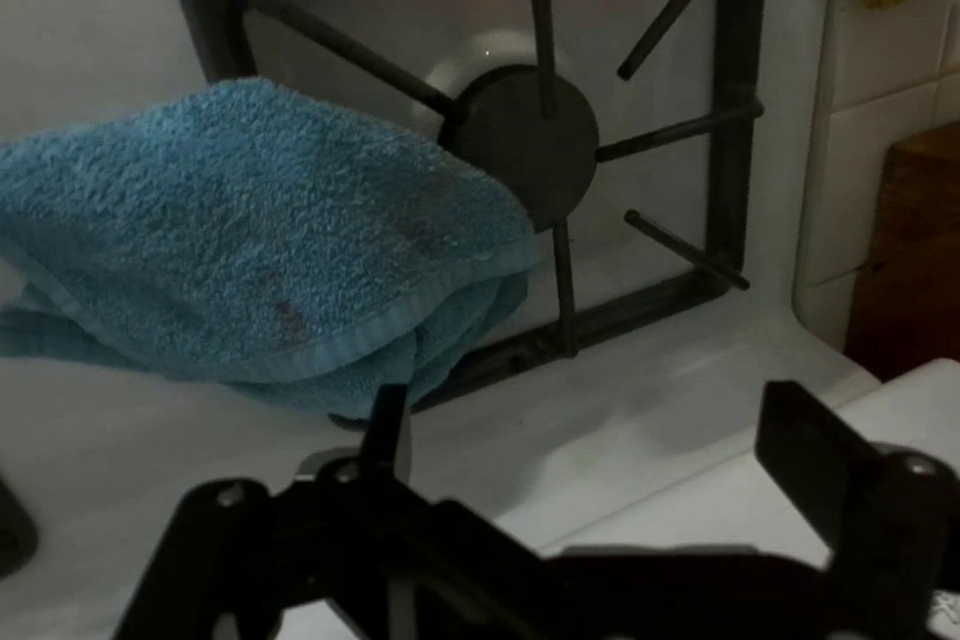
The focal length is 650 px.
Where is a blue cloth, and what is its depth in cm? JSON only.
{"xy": [248, 232], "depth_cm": 24.0}
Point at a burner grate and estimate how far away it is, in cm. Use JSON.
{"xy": [730, 178], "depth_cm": 38.0}
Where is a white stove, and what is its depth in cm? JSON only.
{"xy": [533, 461], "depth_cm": 39.7}
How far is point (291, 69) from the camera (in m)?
0.27
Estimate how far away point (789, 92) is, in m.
0.36
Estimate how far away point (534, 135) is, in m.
0.31
